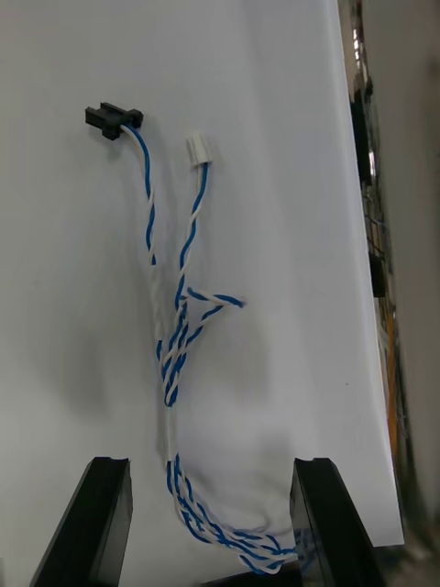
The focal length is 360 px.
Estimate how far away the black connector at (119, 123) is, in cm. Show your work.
True size ≈ 1.4 cm
Edges: (86, 116), (138, 128)
Size in the image = √((138 − 86)² + (128 − 116)²) = 53 px
Depth = focal length × true size ÷ size in the image = 360 × 1.4 ÷ 53 = 9.5 cm
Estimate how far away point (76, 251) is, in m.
0.105
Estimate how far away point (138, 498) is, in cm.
13.2
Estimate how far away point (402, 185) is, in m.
0.108
